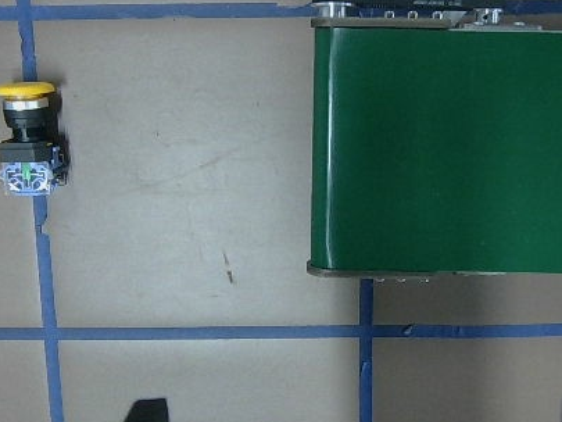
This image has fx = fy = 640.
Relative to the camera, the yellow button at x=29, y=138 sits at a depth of 445 mm.
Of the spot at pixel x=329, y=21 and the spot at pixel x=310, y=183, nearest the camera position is the spot at pixel x=329, y=21.
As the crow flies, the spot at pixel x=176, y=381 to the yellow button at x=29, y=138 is 212 mm.
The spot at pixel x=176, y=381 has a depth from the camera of 509 mm.
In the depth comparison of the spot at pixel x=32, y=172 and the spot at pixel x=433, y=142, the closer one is the spot at pixel x=433, y=142.
